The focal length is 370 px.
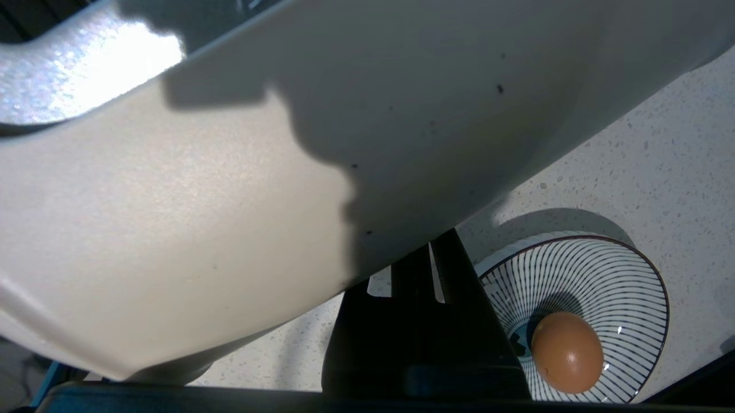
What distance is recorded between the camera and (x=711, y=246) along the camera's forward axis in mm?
290

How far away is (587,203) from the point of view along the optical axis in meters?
0.252

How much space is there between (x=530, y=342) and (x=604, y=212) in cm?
10.3

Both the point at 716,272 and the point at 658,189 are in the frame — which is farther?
the point at 716,272

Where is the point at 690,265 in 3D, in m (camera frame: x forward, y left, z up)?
(0.292, -0.251, -0.045)

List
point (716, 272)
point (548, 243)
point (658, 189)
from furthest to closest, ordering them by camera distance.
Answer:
point (716, 272), point (658, 189), point (548, 243)

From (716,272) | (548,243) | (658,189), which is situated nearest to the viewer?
(548,243)

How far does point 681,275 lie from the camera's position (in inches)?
11.60

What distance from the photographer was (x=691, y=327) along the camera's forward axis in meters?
0.318

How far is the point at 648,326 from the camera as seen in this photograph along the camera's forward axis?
0.269 meters

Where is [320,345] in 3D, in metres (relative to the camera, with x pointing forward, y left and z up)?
(0.245, 0.033, -0.090)

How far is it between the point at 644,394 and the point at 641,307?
127 millimetres

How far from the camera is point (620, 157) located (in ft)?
0.803

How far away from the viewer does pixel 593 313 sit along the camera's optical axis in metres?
0.270

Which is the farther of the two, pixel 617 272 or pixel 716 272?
pixel 716 272

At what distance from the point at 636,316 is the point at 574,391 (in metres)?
0.080

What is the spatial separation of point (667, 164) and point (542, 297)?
0.126 m

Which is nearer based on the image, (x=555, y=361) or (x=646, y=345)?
(x=555, y=361)

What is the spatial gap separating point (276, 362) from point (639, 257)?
240 millimetres

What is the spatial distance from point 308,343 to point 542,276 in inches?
6.22

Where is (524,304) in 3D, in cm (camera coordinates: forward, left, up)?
(25.2, -10.4, -6.5)

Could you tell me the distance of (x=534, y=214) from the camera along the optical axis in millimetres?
246

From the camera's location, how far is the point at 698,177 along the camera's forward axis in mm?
264
